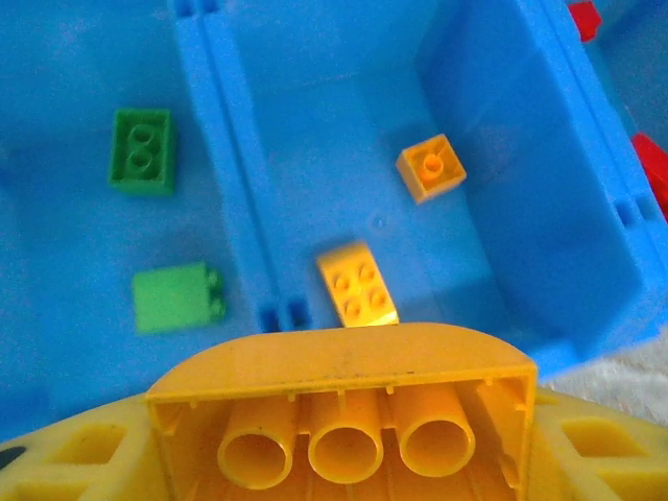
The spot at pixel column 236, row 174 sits 0.155 metres from the camera.
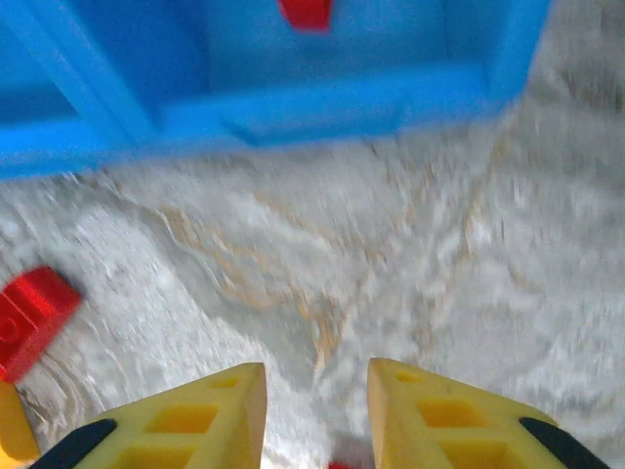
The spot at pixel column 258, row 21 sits 0.204 metres from the camera.
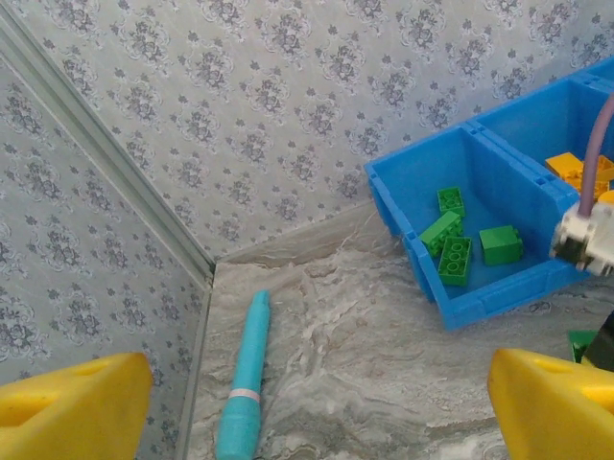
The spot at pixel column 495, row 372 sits 0.090 metres from the camera.
